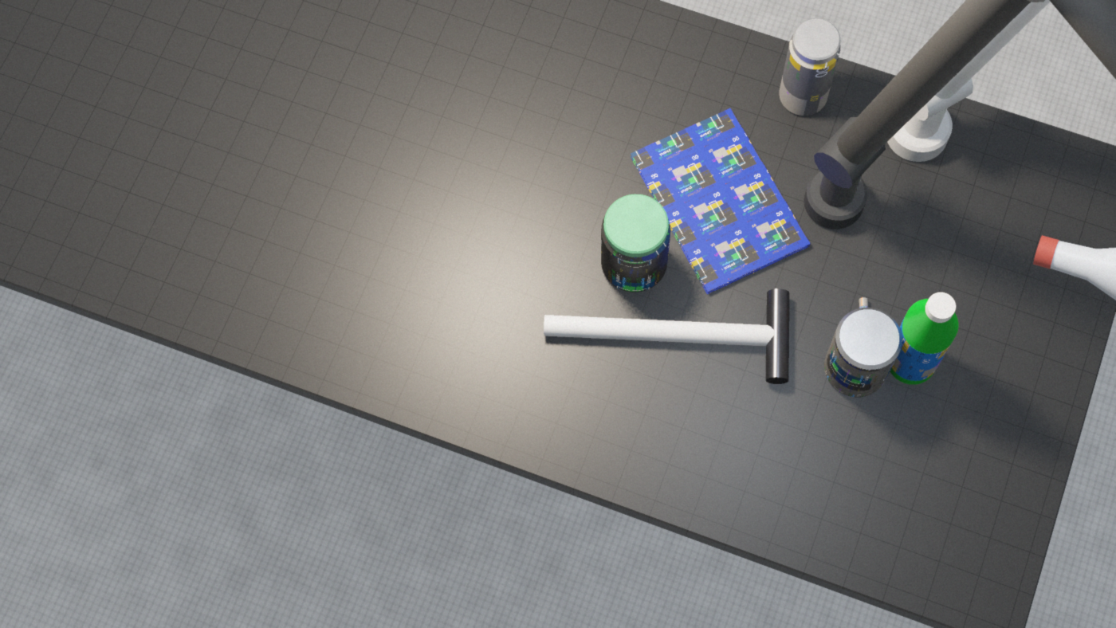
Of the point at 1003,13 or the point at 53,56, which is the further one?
the point at 53,56

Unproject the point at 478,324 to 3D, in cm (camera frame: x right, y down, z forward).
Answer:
(-9.5, 1.3, 201.5)

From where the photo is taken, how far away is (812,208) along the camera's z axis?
2024 mm

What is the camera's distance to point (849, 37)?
3.147m

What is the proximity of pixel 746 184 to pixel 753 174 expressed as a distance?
1.6 centimetres

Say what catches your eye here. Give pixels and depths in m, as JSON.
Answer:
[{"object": "bottle", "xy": [925, 338], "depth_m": 1.847}, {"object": "hammer", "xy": [693, 332], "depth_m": 1.979}]

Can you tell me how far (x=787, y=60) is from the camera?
6.605 ft

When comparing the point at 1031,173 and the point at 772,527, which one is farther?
the point at 1031,173

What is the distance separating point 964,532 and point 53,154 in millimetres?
1196

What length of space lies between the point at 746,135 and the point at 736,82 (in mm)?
80

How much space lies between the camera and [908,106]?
5.613 ft

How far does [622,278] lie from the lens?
1984mm

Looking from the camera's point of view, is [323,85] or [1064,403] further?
[323,85]

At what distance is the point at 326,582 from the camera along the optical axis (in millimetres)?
2813

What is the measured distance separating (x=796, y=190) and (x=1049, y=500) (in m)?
0.473

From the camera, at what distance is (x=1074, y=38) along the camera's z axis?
3.136 metres

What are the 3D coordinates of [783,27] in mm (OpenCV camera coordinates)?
(423, -537, 3158)

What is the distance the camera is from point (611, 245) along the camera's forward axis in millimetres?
1928
